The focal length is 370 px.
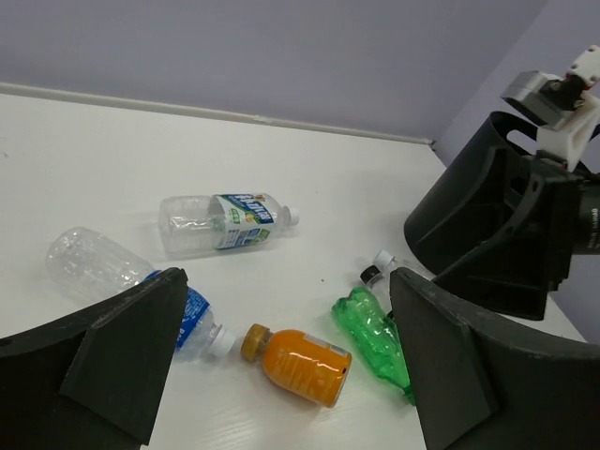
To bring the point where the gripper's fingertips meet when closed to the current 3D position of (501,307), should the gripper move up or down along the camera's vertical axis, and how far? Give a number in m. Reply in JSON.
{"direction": "down", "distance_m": 0.041}

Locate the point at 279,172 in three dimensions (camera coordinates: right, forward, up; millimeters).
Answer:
(-42, 672, 105)

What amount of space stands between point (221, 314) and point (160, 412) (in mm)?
125

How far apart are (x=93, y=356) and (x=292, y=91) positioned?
754mm

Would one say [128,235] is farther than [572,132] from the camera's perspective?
Yes

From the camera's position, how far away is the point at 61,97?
0.588 m

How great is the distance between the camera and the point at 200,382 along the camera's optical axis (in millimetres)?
389

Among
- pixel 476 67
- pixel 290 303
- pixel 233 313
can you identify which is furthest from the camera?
pixel 476 67

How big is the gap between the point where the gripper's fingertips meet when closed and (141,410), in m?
0.070

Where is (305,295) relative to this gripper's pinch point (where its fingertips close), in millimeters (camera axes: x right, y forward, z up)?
(9, 368, -76)

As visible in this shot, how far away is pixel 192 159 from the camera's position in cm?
60.3

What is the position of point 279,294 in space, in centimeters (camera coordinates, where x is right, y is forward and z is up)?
(-3.1, 50.2, -8.8)

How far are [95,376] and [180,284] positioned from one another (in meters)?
0.059

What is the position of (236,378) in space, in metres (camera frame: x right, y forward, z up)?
(-0.073, 0.406, -0.164)

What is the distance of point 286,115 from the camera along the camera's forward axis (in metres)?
0.806

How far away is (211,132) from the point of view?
2.192 ft

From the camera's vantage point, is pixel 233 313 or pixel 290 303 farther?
pixel 290 303

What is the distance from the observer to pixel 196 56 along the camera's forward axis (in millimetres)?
637

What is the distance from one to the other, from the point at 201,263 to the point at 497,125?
52.3 centimetres

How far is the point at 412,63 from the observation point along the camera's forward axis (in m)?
0.812

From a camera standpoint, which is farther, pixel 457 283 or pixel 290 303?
pixel 290 303

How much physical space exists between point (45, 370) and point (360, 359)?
461 mm

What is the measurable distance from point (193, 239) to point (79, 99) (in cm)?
35.4

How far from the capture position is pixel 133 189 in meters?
0.517

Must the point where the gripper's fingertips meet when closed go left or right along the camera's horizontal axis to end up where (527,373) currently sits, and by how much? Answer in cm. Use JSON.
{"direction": "right", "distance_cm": 4.3}

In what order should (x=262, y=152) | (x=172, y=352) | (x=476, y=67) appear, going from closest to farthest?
(x=172, y=352) → (x=262, y=152) → (x=476, y=67)

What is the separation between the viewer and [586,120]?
0.251m
